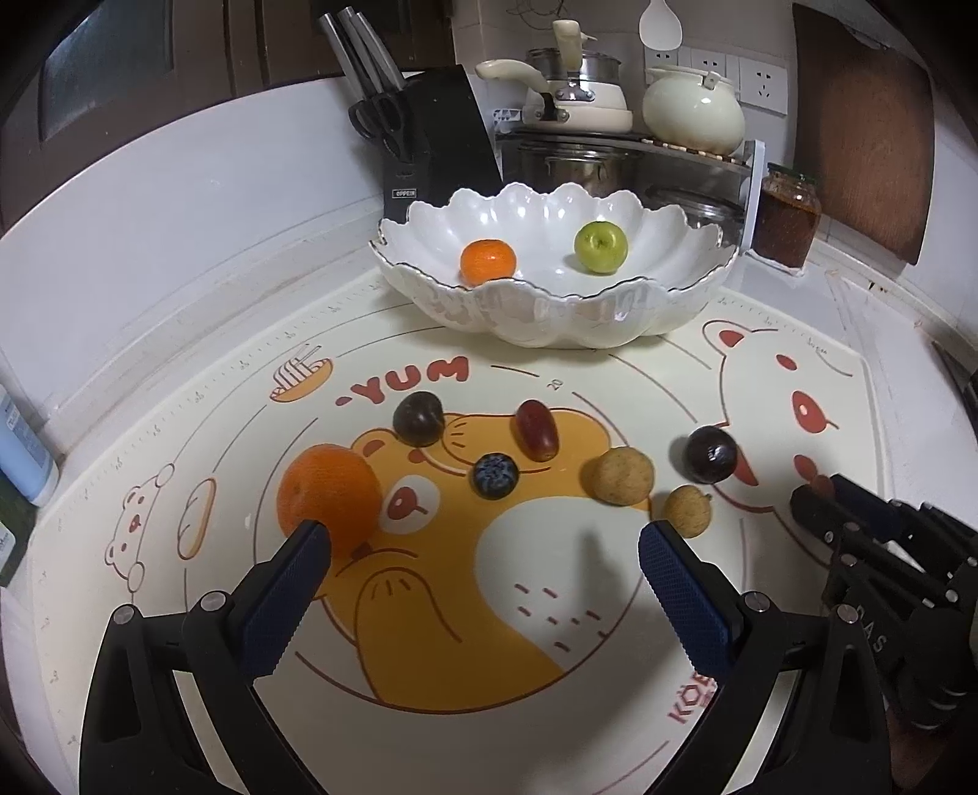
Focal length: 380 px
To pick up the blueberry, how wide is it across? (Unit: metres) About 0.022 m
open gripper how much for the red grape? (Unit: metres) About 0.019 m
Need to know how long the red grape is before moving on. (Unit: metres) About 0.032 m
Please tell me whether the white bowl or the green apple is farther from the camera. The green apple
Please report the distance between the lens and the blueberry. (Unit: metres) About 0.163 m
